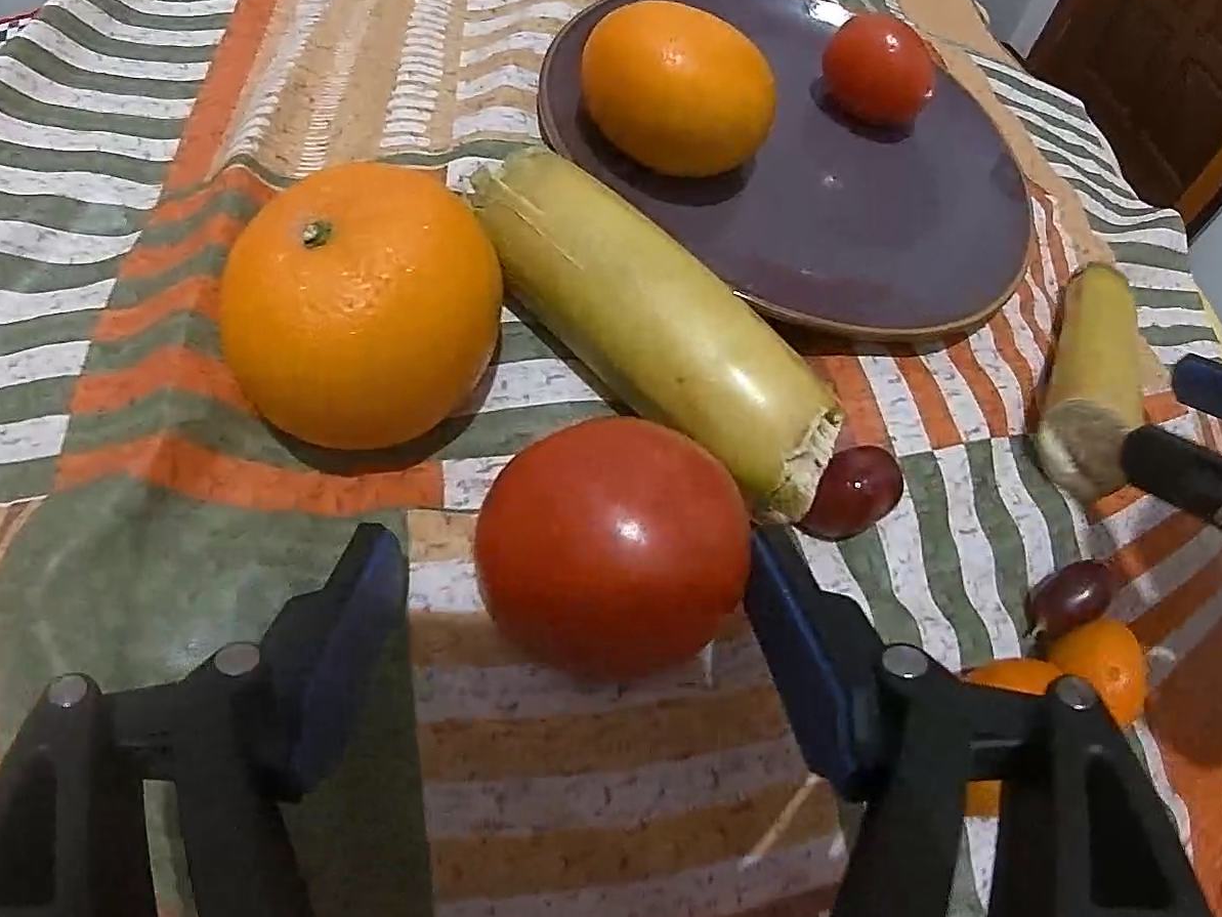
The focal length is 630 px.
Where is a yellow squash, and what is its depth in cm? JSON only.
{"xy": [654, 326], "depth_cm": 13.5}
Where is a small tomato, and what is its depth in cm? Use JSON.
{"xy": [875, 66], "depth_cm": 19.7}
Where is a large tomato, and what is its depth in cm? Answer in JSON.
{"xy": [612, 545], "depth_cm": 9.4}
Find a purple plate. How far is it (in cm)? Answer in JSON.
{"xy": [858, 223], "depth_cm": 19.6}
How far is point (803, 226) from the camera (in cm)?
19.1
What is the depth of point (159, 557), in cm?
11.0
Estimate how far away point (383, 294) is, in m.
0.117
